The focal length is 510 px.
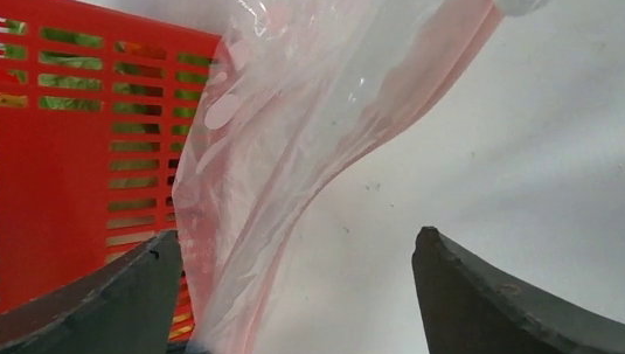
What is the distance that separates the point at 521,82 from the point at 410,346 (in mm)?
161

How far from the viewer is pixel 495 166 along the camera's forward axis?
0.248 meters

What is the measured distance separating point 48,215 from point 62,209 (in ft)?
0.033

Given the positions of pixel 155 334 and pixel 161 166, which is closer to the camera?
pixel 155 334

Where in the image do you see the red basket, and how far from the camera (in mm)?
[39, 150], 336 mm

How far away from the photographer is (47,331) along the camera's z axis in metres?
0.073

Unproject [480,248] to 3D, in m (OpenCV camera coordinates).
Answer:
(0.085, 0.036, 0.257)

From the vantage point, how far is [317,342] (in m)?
0.362

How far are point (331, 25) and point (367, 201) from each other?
0.118 metres

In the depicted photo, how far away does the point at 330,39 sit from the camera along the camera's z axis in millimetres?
330

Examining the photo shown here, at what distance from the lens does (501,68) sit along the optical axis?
244 mm

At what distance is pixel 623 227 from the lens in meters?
0.206

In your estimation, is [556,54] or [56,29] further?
[56,29]

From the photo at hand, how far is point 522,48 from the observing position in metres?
0.235

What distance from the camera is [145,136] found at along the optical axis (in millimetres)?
391

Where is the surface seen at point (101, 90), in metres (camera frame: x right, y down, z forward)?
(-0.152, -0.062, 0.354)

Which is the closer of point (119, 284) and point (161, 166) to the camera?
point (119, 284)

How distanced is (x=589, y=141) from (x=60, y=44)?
0.313 metres
